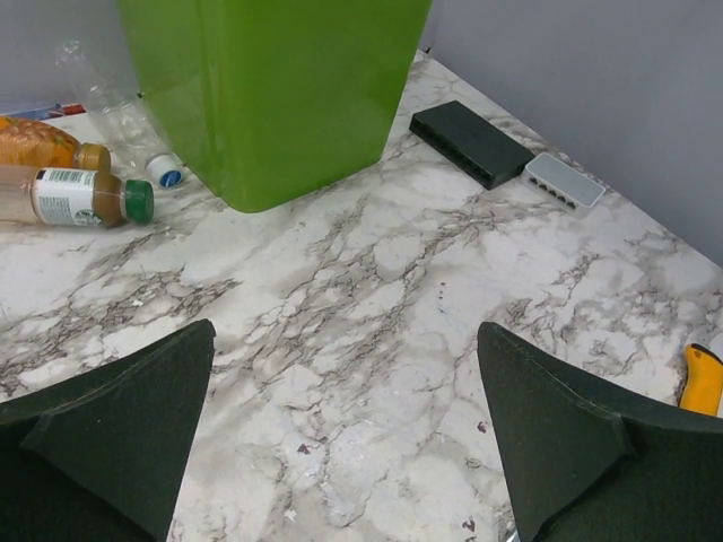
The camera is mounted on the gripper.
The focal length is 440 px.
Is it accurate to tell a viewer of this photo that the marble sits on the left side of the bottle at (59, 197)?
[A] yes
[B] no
B
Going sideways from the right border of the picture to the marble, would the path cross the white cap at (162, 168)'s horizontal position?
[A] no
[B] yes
A
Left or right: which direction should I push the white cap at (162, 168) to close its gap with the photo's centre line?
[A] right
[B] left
A
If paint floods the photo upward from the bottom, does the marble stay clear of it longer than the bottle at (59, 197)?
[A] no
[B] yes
A
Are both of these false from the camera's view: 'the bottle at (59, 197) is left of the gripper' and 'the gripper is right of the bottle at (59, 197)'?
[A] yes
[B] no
B
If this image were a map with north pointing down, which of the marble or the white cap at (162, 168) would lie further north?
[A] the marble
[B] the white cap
A
